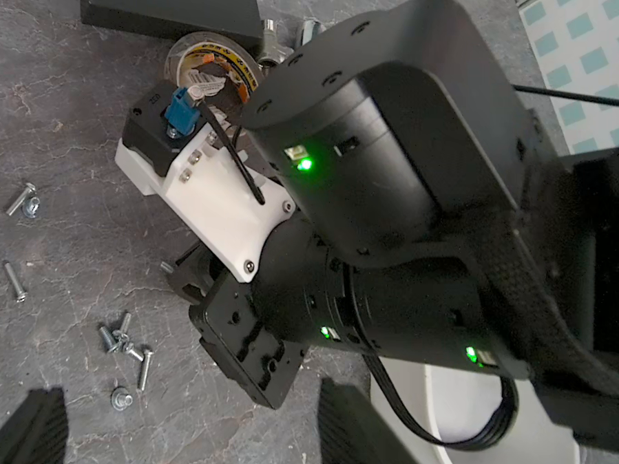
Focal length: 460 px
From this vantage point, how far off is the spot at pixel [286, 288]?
22.0 centimetres.
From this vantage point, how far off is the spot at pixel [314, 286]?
20.9 centimetres.
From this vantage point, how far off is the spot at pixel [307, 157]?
14.4 centimetres.
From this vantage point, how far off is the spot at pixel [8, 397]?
23.5 centimetres.
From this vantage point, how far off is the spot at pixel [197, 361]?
31.4 centimetres.
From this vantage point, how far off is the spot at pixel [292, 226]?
23.1 centimetres.
